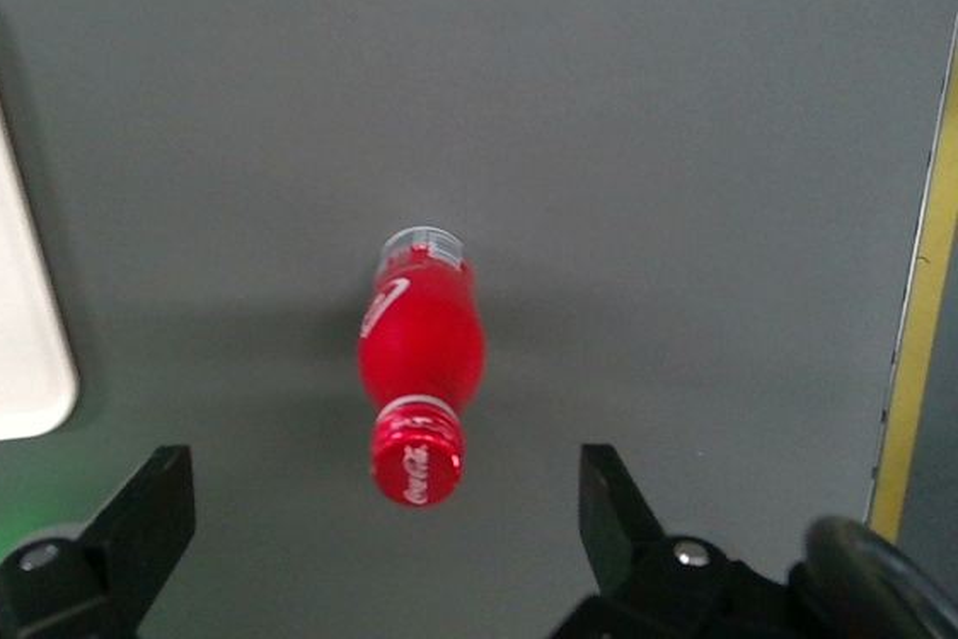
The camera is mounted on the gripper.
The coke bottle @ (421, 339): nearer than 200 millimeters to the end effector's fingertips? yes
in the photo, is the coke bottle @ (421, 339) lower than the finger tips no
